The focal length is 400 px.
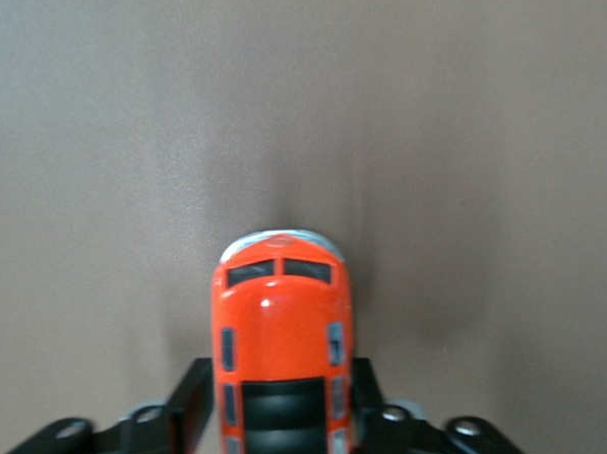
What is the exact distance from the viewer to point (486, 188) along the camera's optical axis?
0.169 m

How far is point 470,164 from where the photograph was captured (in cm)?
16.9

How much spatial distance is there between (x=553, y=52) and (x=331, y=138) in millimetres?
102

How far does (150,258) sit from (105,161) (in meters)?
0.044

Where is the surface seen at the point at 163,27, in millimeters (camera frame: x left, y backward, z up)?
(58, -161, 82)

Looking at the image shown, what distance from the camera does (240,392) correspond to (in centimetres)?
12.1

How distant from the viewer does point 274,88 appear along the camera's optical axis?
0.538 feet

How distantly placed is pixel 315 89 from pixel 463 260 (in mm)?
97

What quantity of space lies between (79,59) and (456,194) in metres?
0.167

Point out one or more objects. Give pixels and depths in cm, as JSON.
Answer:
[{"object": "bus", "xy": [282, 345], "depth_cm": 12.2}]

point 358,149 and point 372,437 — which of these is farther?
point 358,149

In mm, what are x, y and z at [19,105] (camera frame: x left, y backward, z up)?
(117, -161, 50)

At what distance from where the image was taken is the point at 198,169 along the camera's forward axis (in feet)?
0.542

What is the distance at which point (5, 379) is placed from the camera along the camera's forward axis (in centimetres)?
16.8

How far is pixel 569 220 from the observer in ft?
0.562

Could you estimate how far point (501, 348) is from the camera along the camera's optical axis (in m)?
0.174

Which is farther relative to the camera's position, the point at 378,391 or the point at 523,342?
the point at 523,342

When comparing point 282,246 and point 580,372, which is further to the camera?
point 580,372
